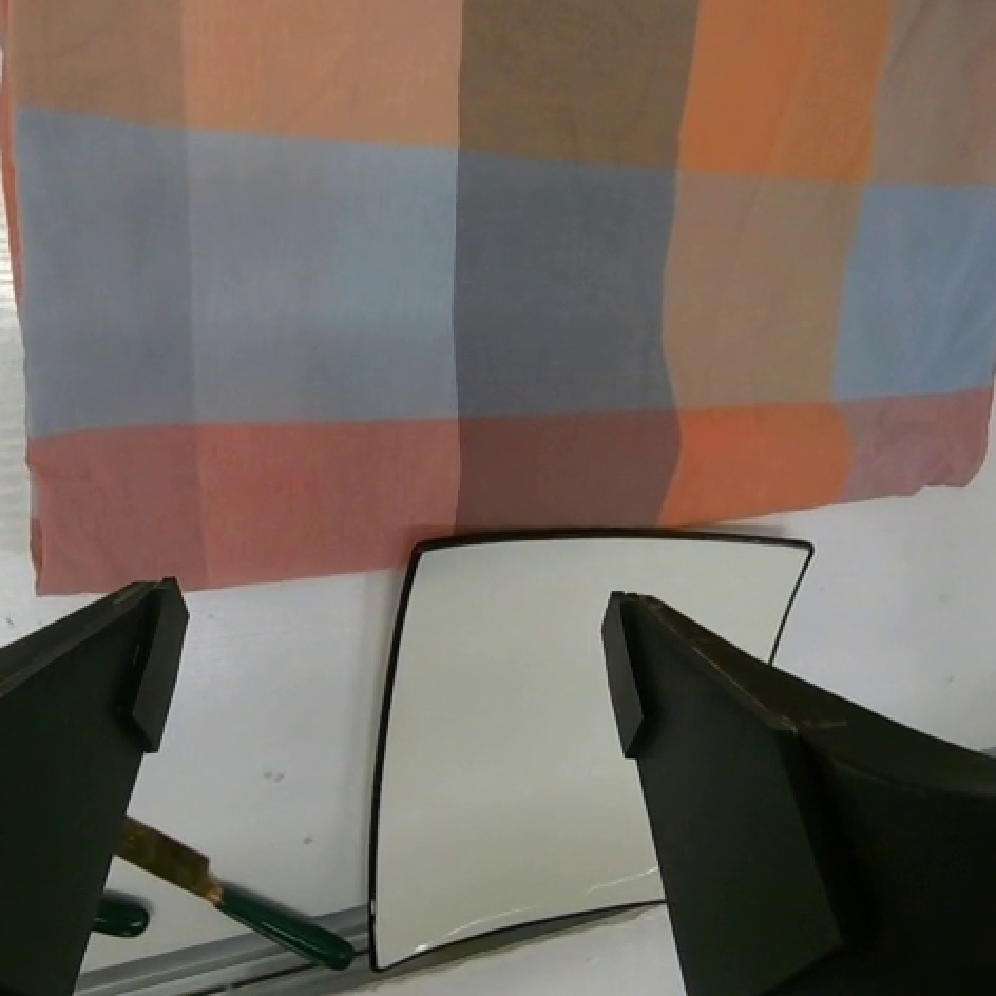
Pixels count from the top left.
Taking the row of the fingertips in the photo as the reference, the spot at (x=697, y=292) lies above it.
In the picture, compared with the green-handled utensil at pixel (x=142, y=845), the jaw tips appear higher.
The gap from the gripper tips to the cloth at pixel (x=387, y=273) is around 19.9 cm.
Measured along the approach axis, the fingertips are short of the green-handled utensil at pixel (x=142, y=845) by 3.3 cm.
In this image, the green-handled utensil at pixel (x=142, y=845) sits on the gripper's left.
